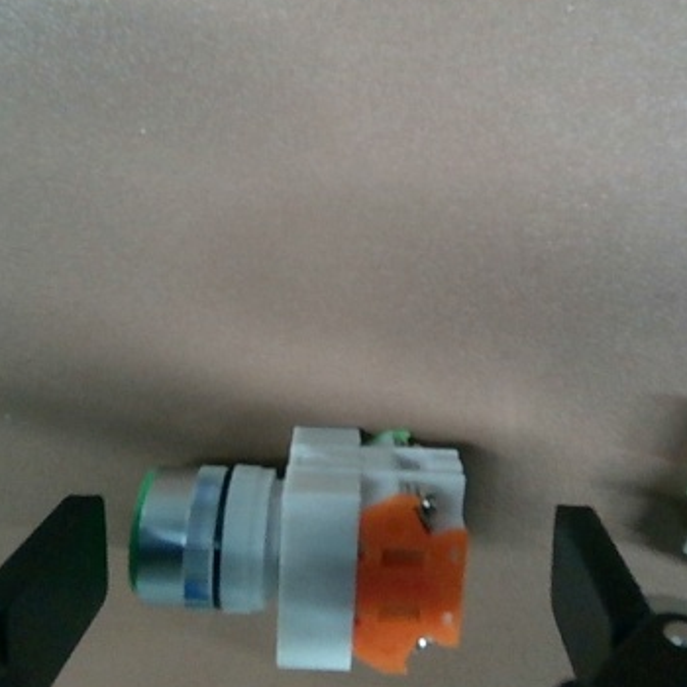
The straight-line distance between the gripper tips and the white-bodied green button near x=305, y=548 is 3 cm.
